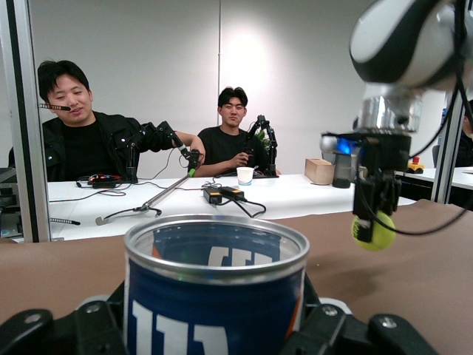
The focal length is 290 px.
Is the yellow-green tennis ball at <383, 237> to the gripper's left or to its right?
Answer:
right
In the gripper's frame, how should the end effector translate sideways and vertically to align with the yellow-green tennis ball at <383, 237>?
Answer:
21.1 centimeters right and 3.7 centimeters down
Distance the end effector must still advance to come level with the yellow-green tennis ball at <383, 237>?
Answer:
roughly 23.1 centimeters
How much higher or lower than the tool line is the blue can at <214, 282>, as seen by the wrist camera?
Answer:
3.5 centimeters up
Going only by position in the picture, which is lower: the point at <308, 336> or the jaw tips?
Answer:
the point at <308, 336>
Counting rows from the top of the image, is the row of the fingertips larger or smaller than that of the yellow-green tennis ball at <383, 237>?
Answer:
larger
